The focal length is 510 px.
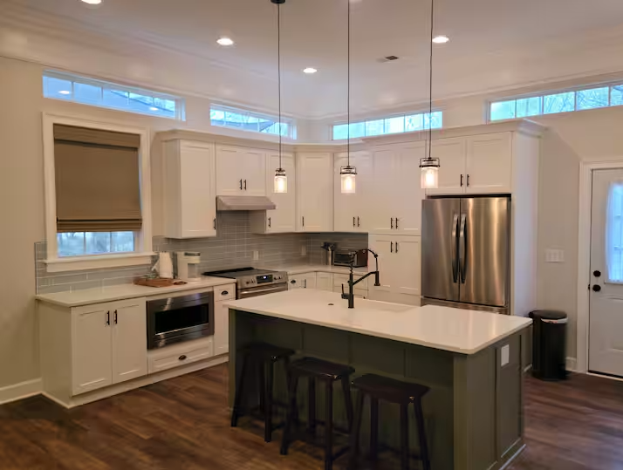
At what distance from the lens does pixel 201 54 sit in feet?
18.8

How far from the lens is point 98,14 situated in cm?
455

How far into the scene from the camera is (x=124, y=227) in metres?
5.25

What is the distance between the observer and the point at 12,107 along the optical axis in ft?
14.5

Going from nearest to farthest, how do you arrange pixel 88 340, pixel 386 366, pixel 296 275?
pixel 386 366 → pixel 88 340 → pixel 296 275

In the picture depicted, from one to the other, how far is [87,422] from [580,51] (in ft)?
18.5

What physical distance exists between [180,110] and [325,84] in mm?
2125

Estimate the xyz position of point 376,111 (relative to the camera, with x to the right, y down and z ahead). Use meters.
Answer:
(0.85, -1.62, 6.68)

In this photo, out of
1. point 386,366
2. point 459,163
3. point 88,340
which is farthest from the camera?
point 459,163

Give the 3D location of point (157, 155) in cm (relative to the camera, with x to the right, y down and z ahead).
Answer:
(-167, -86, 552)

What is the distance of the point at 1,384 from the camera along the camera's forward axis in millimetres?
4426

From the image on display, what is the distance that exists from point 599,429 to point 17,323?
4.89 metres

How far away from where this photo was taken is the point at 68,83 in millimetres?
4844

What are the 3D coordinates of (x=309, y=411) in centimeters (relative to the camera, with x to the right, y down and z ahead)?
(-2, 132, 382)

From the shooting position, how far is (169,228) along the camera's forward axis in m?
5.52

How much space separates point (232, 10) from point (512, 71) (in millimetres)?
3064

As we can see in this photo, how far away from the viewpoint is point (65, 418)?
4113mm

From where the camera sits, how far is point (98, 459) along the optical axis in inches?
136

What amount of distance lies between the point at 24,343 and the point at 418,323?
353cm

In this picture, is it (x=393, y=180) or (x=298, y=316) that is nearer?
(x=298, y=316)

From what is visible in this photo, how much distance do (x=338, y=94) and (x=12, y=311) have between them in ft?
15.7

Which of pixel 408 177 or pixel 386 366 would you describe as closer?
pixel 386 366

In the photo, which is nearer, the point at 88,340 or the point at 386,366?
the point at 386,366
